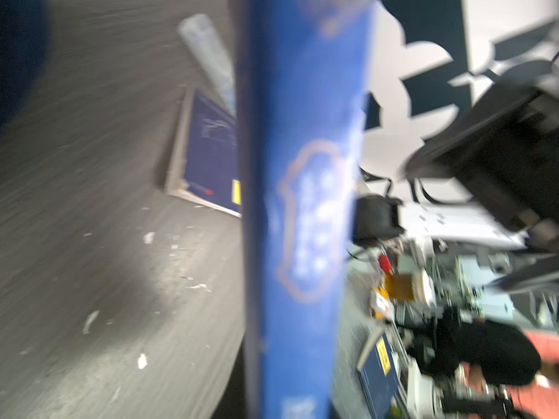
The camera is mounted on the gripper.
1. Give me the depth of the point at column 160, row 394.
About 0.225 m.
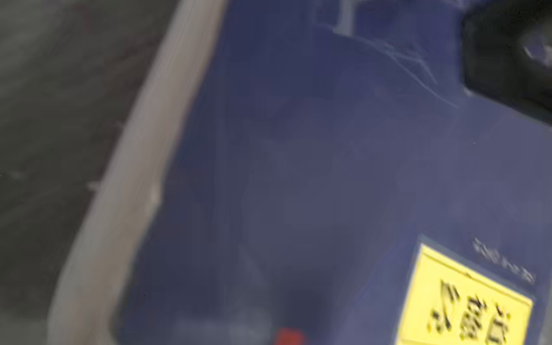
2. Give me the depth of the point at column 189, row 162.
About 0.084 m.
